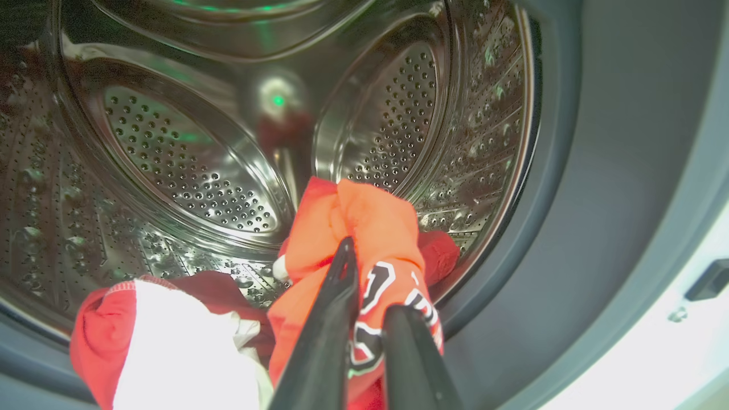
Relative to the camera, is point x=633, y=263 nearer than point x=480, y=314?
yep
Depth of point x=589, y=306 from the viewer?
3.8 in
Tell me how far it is between point x=589, y=306 and point x=633, y=263.
0.9 in
